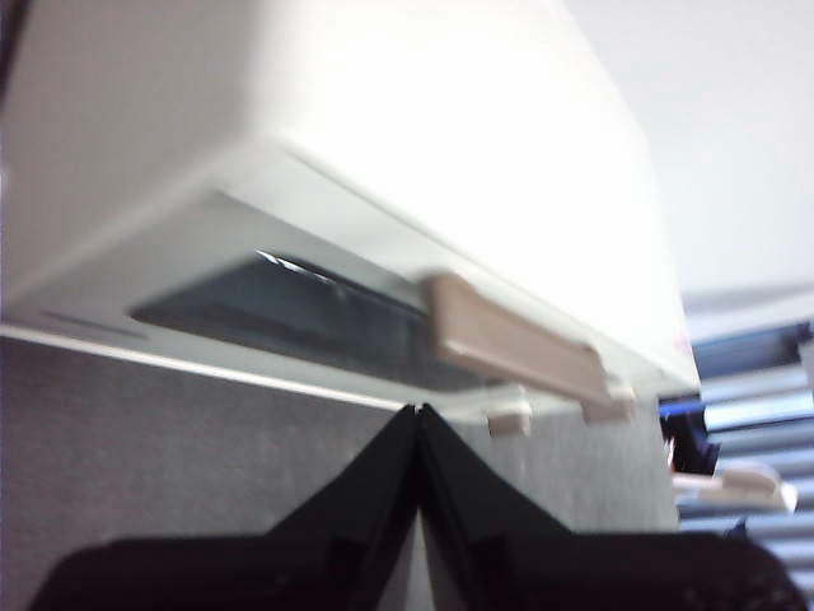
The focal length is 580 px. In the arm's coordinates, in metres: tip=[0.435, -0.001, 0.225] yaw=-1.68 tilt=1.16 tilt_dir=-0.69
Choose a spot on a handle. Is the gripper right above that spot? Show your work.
Handle: at (515, 345)
Going straight down, the gripper lands at: (17, 535)
Error right in the image ≈ 0.080 m
Error up in the image ≈ 0.059 m
Image right, in the arm's axes = (cos(yaw), sin(yaw)) = (cos(-1.68), sin(-1.68)) = (-0.109, -0.994)
Image up, in the arm's axes = (-sin(yaw), cos(yaw)) = (0.994, -0.109)
Move = error right * image right + error up * image up = 0.080 * (-0.109, -0.994) + 0.059 * (0.994, -0.109) = (0.050, -0.086) m
Target = tip + move = (0.435, -0.001) + (0.050, -0.086) = (0.485, -0.087) m
Length of the move = sqrt(0.050^2 + (-0.086)^2) = 0.099 m
Lined up (within 0.02 m)? 0.099 >= 0.02, so no
